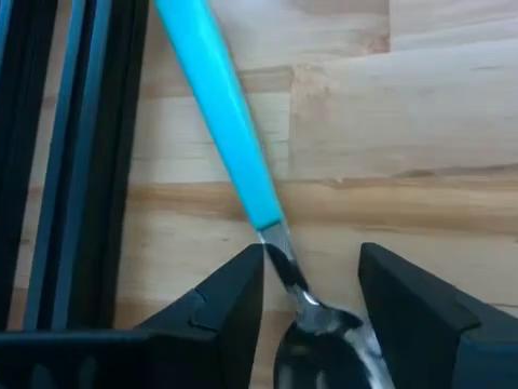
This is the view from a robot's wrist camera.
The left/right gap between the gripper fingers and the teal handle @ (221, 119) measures 27 millimetres to the left.
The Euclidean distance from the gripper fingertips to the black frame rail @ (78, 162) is 84 millimetres.
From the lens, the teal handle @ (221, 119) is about 99 millimetres away.
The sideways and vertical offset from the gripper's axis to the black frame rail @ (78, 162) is 78 millimetres to the left and 27 millimetres up.
